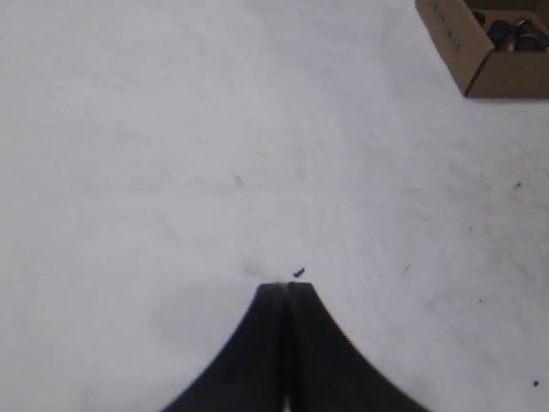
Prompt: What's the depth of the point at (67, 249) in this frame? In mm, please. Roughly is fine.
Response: 277

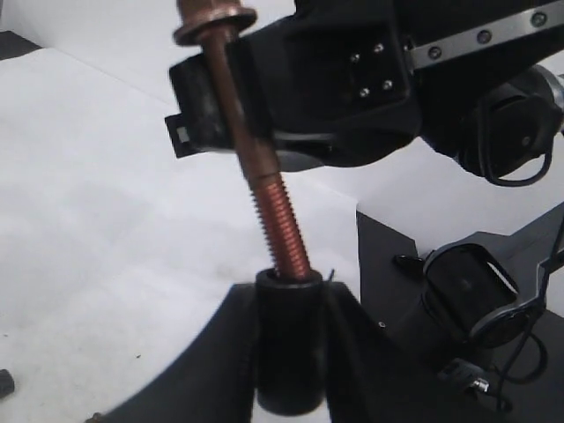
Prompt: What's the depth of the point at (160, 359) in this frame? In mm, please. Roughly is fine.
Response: 369

